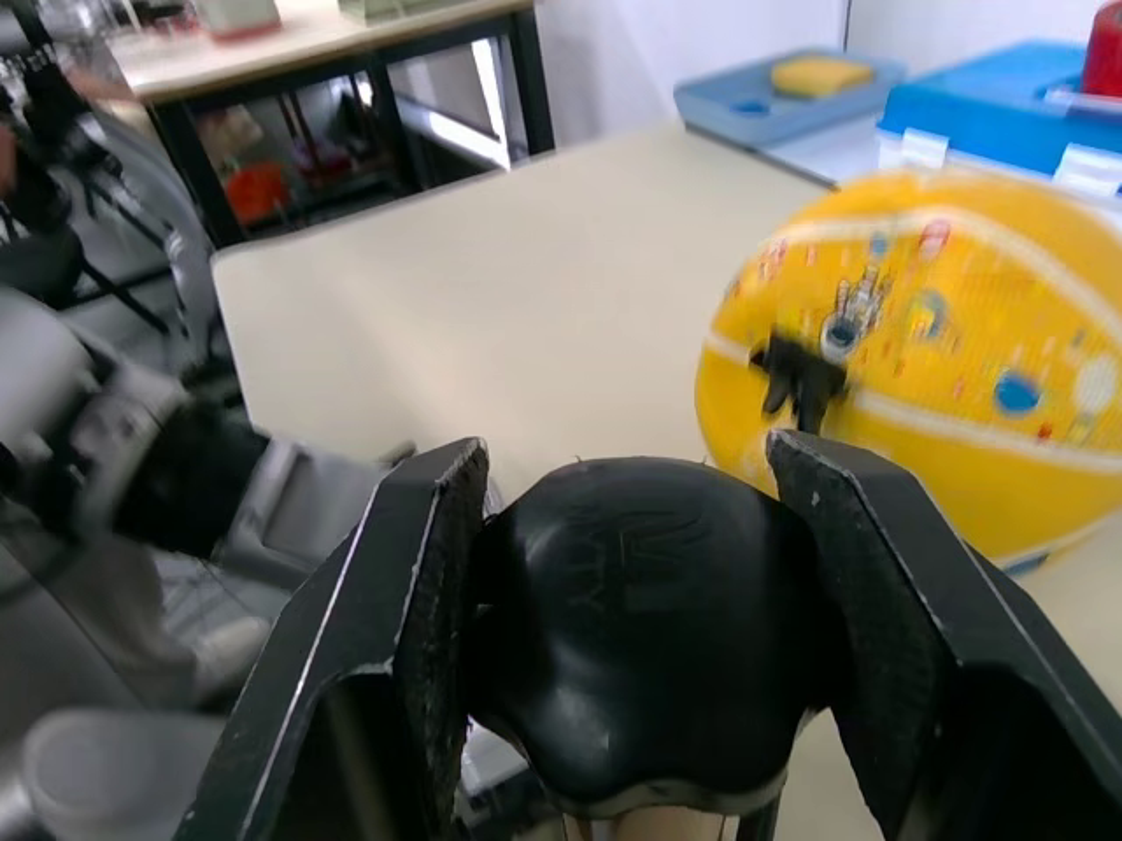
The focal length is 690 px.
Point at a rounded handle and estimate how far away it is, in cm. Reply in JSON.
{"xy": [632, 614], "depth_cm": 7.0}
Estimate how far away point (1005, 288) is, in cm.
21.6
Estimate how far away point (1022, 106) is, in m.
0.461
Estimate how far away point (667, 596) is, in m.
0.071
